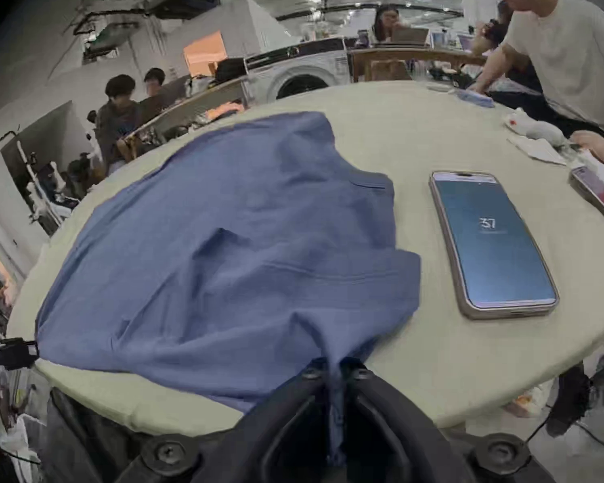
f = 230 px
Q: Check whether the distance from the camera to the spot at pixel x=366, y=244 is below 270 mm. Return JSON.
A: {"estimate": true}
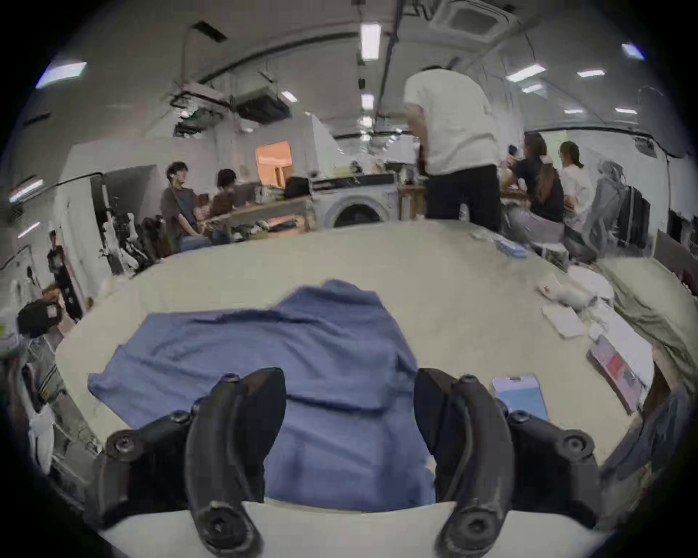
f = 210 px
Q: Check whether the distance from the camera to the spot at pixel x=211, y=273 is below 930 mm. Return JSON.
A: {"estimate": true}
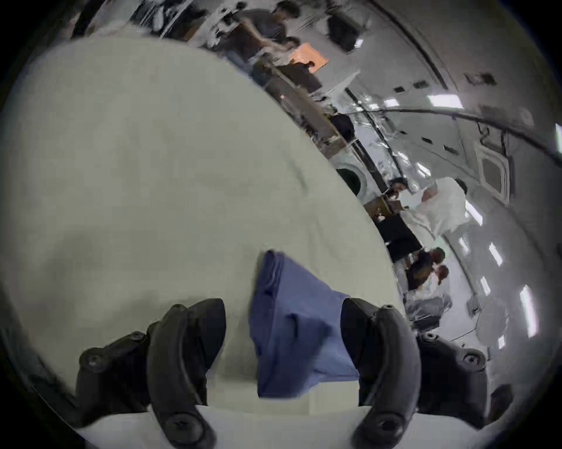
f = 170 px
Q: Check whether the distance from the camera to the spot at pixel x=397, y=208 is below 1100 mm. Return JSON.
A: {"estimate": false}
